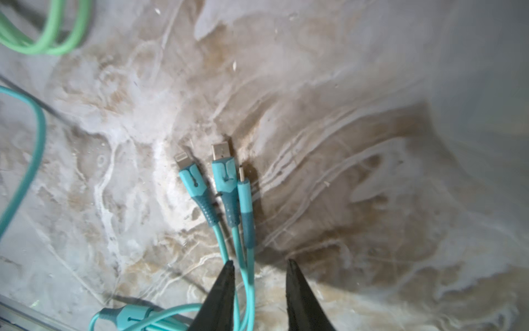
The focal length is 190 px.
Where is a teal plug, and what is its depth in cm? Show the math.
Location: (223, 166)
Endpoints: (219, 143), (234, 227)
Size in the image = √((234 - 219)² + (227 - 143)²) = 85 px
True size ≈ 4.0 cm
Distance from the camera = focal length × true size / size in the image = 190 × 4.0 / 85 = 8.9 cm
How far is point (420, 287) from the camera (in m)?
0.085
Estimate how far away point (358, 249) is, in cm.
8.7
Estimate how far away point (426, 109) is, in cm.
6.6
